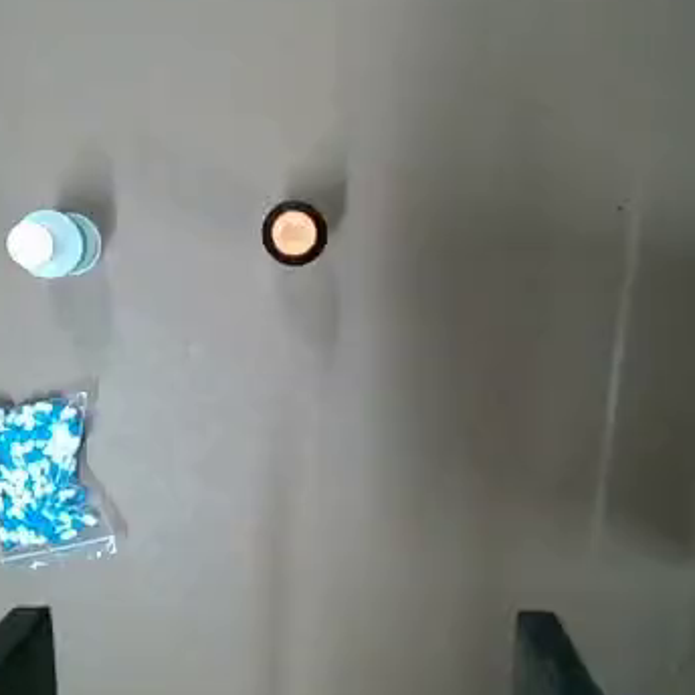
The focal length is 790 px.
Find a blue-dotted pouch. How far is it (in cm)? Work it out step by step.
Pixel: (51, 518)
Edges: (32, 401), (59, 556)
Size in the image = √((59 − 32)² + (556 − 401)²) = 157 px
Actual size ≈ 13.0 cm
Depth = focal length × actual size / size in the image = 790 × 13.0 / 157 = 65.4 cm
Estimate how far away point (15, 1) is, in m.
0.565
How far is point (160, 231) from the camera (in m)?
0.596
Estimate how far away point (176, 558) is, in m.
0.638
